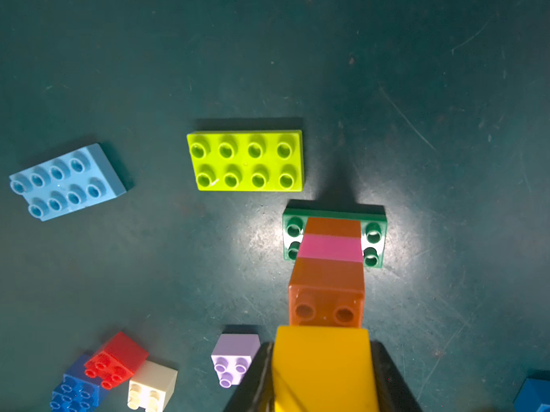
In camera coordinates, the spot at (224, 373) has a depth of 22.1 cm.
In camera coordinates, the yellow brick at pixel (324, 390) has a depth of 7.5 cm.
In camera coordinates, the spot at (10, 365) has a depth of 32.1 cm.
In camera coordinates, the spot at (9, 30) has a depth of 17.6 cm.
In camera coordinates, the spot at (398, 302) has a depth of 18.2 cm.
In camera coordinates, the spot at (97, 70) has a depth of 17.2 cm.
